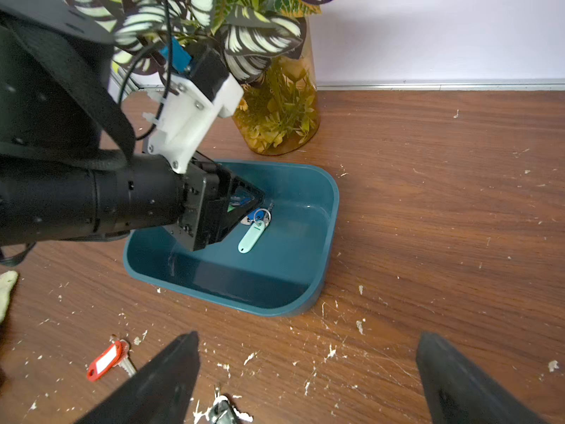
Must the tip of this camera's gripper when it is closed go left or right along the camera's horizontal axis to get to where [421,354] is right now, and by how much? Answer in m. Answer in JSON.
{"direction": "right", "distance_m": 0.048}

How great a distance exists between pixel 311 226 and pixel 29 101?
26.8cm

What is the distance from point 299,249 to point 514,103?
15.46 inches

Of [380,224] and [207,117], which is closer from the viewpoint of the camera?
[207,117]

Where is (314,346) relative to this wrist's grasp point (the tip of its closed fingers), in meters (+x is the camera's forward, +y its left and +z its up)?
(0.153, -0.028, -0.081)

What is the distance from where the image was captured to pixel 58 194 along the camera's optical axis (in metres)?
0.145

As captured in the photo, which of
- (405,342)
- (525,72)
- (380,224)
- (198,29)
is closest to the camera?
(198,29)

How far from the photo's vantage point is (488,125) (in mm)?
339

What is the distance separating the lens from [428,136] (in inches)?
14.10

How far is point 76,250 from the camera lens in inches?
16.81

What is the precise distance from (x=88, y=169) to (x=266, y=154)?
28.7 centimetres

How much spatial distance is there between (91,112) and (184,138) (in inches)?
3.06

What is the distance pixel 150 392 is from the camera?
0.224 ft

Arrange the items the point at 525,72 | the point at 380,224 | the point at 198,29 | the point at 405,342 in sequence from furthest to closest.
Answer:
the point at 525,72
the point at 380,224
the point at 405,342
the point at 198,29

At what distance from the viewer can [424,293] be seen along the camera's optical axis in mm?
246

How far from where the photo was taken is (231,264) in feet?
1.072

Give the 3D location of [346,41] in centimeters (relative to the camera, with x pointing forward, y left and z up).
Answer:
(40.6, -11.2, 27.5)

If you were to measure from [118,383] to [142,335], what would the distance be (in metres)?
0.048

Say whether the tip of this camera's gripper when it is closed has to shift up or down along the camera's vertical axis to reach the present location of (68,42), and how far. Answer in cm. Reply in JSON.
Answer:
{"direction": "up", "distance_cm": 12.2}

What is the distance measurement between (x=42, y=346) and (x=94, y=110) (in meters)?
0.380

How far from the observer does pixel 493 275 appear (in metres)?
0.236

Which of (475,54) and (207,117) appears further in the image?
(475,54)

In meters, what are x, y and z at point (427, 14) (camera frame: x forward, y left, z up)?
(0.338, -0.214, 0.272)

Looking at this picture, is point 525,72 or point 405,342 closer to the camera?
point 405,342

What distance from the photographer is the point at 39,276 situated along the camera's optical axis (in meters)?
0.416

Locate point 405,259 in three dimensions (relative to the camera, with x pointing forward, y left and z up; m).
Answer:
(0.268, -0.144, -0.052)

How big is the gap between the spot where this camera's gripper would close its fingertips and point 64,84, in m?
0.153
